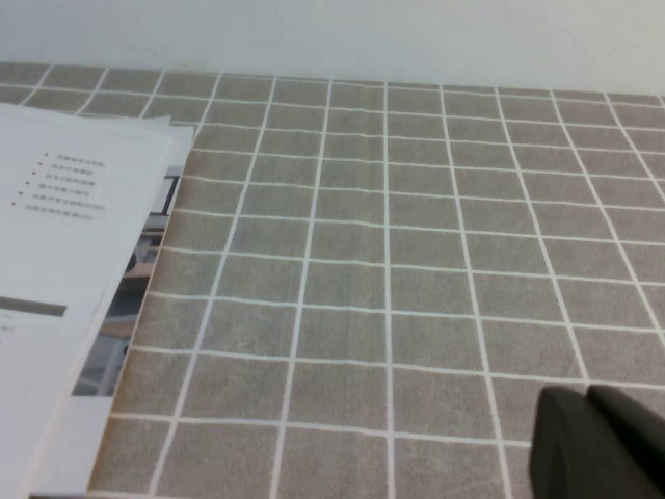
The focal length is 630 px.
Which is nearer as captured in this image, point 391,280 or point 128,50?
point 391,280

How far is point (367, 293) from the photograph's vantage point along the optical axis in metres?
0.351

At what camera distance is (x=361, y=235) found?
0.390 m

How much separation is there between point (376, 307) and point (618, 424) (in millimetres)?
244

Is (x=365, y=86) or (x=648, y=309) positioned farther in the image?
(x=365, y=86)

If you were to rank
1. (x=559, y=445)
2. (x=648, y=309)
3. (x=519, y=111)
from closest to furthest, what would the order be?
(x=559, y=445) → (x=648, y=309) → (x=519, y=111)

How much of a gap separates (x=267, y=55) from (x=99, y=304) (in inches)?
12.10

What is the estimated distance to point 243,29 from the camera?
52.7 centimetres

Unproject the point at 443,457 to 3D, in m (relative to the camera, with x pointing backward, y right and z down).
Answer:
(-0.274, 0.049, 0.084)

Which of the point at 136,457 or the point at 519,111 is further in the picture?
the point at 519,111

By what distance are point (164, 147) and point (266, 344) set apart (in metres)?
0.182

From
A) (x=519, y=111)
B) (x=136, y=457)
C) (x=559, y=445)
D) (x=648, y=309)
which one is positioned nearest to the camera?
(x=559, y=445)

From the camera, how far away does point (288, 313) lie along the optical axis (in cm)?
33.5

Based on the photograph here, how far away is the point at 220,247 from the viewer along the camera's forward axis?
1.224 feet

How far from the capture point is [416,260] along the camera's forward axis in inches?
14.77

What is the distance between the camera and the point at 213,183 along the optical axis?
1.392 ft

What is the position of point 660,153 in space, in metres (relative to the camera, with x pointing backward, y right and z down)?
(-0.487, 0.252, -0.084)

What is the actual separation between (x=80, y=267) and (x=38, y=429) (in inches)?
3.82

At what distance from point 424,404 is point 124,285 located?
16.6 centimetres

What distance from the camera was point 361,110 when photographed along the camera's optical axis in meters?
0.513

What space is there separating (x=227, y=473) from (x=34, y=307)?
127mm

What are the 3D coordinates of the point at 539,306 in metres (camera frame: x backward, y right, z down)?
(-0.351, 0.116, 0.024)

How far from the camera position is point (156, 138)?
0.432 m
